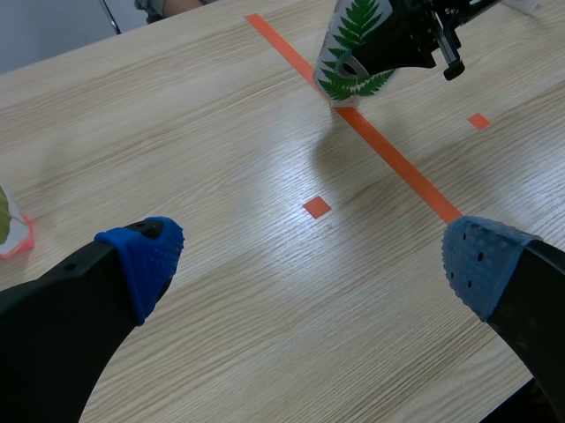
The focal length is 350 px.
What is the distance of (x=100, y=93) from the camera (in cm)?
42.4

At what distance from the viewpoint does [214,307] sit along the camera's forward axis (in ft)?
0.959

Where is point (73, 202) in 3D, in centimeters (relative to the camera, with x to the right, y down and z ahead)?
(-21.4, -1.7, 34.8)

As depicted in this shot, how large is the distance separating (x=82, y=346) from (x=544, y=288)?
10.1cm

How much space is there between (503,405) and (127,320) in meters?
0.284

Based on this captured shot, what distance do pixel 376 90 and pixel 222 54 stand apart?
21.7cm

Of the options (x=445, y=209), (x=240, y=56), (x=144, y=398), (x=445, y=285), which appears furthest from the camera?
(x=240, y=56)

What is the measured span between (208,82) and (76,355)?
41.0 centimetres

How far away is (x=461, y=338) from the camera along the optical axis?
0.897 feet

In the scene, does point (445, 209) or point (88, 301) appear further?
point (445, 209)

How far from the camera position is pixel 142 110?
408mm

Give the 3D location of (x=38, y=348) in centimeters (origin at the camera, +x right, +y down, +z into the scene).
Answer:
(-4.6, 2.4, 6.4)

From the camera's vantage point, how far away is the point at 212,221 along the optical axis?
0.333 metres

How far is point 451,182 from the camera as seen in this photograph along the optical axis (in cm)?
34.6

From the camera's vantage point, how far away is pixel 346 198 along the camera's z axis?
0.341 metres

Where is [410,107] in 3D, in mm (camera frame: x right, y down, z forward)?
(145, -128, 398)

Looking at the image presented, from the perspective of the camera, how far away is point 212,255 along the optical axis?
0.316 m

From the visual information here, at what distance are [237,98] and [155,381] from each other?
1.019 feet

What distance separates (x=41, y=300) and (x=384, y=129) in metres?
0.372

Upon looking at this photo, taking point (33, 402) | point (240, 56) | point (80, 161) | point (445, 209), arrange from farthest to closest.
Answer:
point (240, 56)
point (80, 161)
point (445, 209)
point (33, 402)

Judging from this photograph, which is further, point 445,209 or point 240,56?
point 240,56

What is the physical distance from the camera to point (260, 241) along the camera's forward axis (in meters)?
0.321

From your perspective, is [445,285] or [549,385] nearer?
[549,385]
